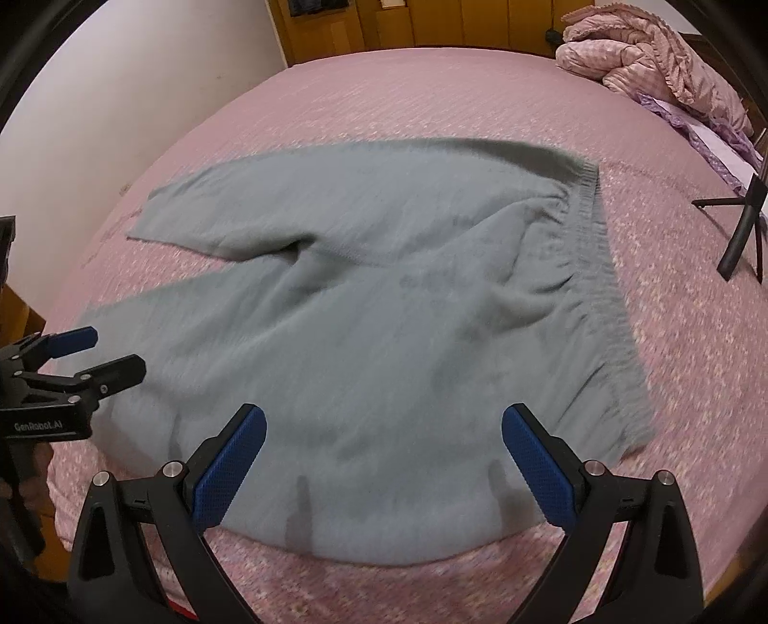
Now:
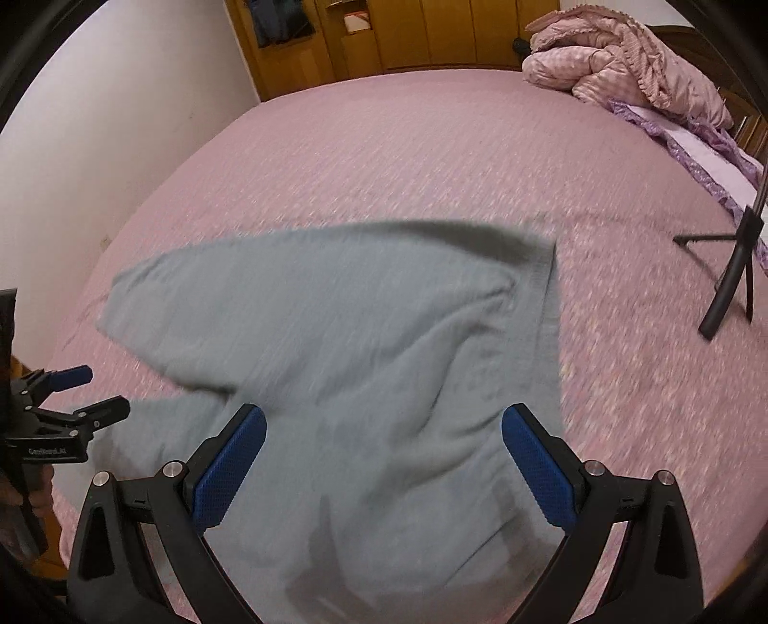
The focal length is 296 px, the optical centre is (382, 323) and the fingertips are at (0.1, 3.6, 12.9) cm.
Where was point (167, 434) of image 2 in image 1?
[210, 307]
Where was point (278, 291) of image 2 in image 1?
[349, 180]
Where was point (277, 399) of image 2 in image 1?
[358, 250]
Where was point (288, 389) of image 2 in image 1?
[369, 243]
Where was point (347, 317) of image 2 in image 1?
[424, 196]
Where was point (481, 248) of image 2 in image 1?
[535, 168]
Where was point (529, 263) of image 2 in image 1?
[576, 181]
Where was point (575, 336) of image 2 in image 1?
[620, 239]
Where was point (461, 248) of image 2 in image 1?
[518, 165]
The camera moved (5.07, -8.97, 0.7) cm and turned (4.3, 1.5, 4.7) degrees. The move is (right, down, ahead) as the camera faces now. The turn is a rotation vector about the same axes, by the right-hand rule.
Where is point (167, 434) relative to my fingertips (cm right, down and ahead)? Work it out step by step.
Same point in image 1: (210, 307)
Lens distortion: too large to triangulate
Depth ~ 20.1 cm
Right of the camera ~ -19.5 cm
Down from the camera ~ 10.1 cm
From the fingertips = (right, down, depth) - fingertips = (-19.5, 10.1, 20.1) - (0.1, 3.6, 12.9) = (-19.6, 6.5, 7.2) cm
Between the fingers? no
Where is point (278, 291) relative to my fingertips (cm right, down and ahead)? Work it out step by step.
Same point in image 1: (349, 180)
Lens distortion: too large to triangulate
Depth ~ 27.6 cm
Right of the camera ~ -10.3 cm
Down from the camera ~ -3.1 cm
From the fingertips = (right, down, depth) - fingertips = (-10.3, -3.1, 27.6) - (0.1, 3.6, 12.9) = (-10.4, -6.7, 14.7) cm
Between the fingers? no
